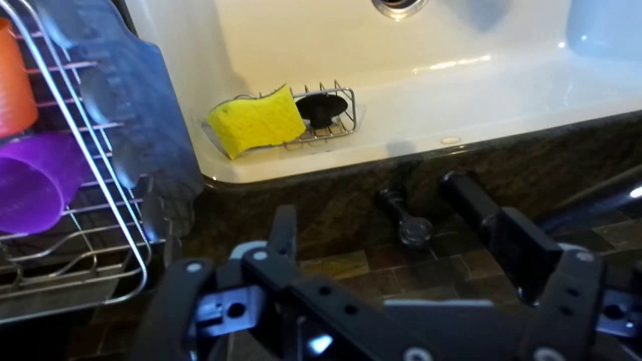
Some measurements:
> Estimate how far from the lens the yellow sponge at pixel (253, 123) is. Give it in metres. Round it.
It's about 0.50 metres away.
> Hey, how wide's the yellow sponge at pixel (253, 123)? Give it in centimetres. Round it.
7 centimetres or so.
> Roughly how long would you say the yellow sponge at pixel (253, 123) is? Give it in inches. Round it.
It's about 4 inches long.
